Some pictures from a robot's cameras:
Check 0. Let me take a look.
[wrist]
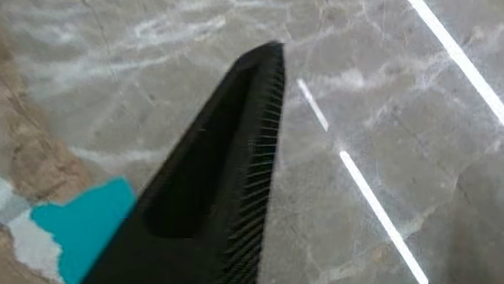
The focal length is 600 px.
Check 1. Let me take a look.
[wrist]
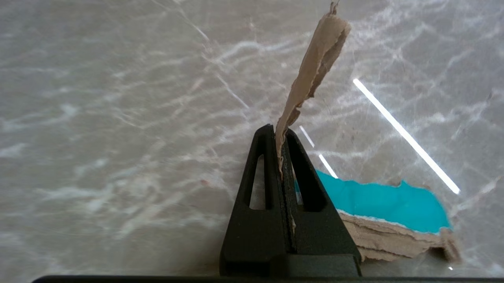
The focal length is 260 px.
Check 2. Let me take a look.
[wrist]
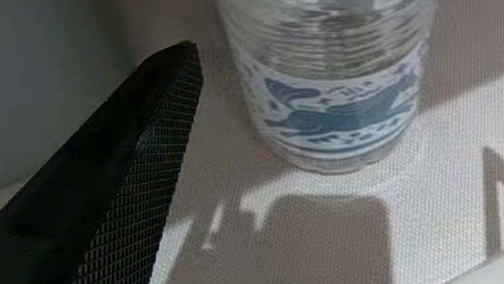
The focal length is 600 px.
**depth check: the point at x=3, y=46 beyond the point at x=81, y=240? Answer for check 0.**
yes

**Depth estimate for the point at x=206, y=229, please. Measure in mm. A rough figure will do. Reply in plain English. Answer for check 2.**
The point at x=206, y=229 is at a depth of 267mm.

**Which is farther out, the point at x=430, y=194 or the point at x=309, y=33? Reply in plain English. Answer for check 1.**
Comparing how far the point at x=430, y=194 and the point at x=309, y=33 are from the camera, the farther is the point at x=309, y=33.

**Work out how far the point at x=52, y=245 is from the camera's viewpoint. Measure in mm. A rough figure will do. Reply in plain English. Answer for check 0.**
The distance between the lens and the point at x=52, y=245 is 159mm.

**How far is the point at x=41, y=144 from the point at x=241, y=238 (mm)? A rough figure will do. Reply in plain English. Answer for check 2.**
The straight-line distance between the point at x=41, y=144 and the point at x=241, y=238 is 96mm.

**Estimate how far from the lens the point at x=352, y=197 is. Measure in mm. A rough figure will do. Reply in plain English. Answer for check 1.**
The depth at the point at x=352, y=197 is 137mm.

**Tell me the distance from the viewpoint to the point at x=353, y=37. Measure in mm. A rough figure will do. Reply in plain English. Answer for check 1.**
The depth of the point at x=353, y=37 is 218mm.

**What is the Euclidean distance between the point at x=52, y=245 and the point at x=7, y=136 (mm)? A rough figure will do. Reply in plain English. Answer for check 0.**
The Euclidean distance from the point at x=52, y=245 to the point at x=7, y=136 measures 34mm.

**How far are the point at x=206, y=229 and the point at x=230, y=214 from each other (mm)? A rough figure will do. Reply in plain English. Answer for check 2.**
As the crow flies, the point at x=206, y=229 to the point at x=230, y=214 is 12mm.

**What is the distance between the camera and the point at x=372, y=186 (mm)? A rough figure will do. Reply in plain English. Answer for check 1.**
Looking through the camera, the point at x=372, y=186 is about 142mm away.

